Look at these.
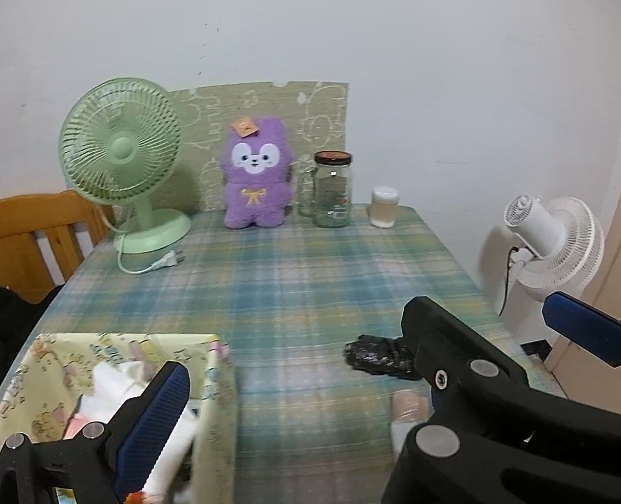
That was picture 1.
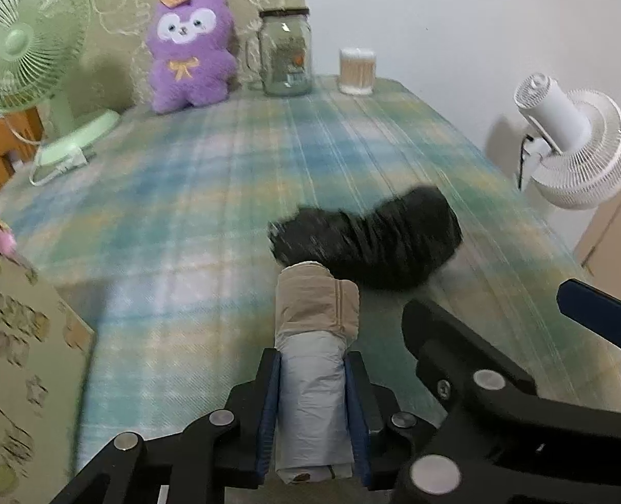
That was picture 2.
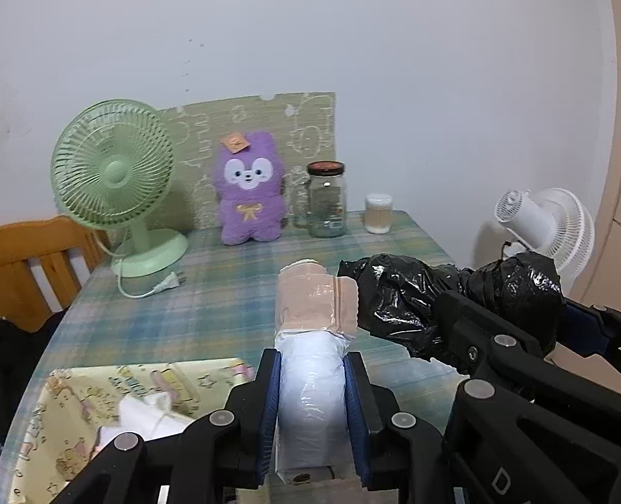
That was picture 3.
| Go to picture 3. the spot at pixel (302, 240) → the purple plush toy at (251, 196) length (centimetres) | 13.0 |
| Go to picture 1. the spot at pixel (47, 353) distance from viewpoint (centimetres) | 21.1 |
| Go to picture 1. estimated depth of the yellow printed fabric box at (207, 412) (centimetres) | 17.3 |
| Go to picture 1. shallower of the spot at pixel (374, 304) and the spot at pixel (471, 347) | spot at pixel (471, 347) |
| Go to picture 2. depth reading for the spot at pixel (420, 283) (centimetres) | 16.6 |
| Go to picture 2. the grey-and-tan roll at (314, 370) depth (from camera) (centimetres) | 10.3 |
